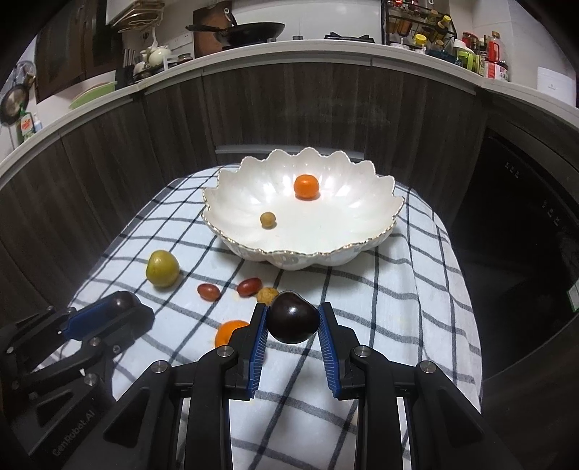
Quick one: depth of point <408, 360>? 17.4 centimetres.
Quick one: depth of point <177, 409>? 5.6 centimetres.
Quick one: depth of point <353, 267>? 27.5 centimetres.
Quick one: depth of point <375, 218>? 30.4 centimetres.
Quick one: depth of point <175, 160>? 89.5 centimetres.
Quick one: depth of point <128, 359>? 18.2 centimetres.
